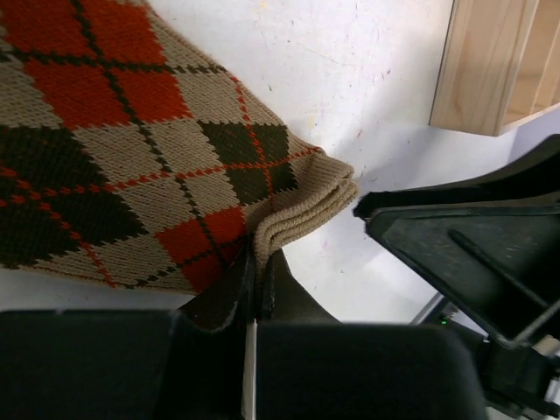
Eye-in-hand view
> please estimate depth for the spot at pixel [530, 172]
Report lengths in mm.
Approx. 180 millimetres
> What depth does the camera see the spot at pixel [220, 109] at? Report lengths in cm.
Approx. 11.3 centimetres
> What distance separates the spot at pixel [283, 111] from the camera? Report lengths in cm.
Approx. 15.1 centimetres
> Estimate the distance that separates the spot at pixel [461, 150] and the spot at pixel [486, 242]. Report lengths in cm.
Approx. 27.9 centimetres
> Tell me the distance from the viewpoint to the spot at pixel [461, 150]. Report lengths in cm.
Approx. 38.6 centimetres
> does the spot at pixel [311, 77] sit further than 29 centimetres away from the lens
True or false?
False
